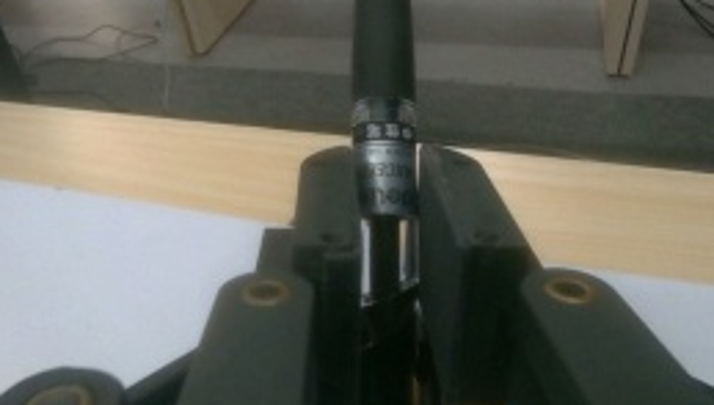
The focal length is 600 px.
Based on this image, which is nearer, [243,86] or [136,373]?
[136,373]

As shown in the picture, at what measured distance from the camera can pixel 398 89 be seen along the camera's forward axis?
10.2 cm

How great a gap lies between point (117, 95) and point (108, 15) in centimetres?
57.4

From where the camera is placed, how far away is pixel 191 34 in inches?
67.13

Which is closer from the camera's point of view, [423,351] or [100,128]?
[423,351]

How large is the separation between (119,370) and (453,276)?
0.207 metres

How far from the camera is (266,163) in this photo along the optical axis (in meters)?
0.362

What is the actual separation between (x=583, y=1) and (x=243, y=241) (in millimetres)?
1890

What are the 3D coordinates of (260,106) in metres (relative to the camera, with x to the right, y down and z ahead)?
(-0.254, -0.255, 1.558)

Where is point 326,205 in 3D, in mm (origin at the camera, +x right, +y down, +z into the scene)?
(-4, 0, 83)

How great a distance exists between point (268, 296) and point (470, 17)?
192.2 centimetres

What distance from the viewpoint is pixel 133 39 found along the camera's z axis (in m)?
1.896

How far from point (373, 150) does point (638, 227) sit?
0.809 ft

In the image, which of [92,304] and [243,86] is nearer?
[92,304]

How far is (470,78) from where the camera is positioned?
1.610 meters

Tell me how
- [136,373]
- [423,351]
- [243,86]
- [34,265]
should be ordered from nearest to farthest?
[423,351]
[136,373]
[34,265]
[243,86]

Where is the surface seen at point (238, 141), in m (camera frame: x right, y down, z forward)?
(-0.076, -0.039, 0.382)

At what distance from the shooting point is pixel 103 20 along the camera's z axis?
202.0cm

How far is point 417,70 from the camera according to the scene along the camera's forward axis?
5.455 ft

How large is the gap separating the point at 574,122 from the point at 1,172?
131.1cm

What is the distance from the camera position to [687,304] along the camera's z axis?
24.6 cm

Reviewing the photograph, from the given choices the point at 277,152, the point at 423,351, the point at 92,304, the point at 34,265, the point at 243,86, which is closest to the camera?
the point at 423,351

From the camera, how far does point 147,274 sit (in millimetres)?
281
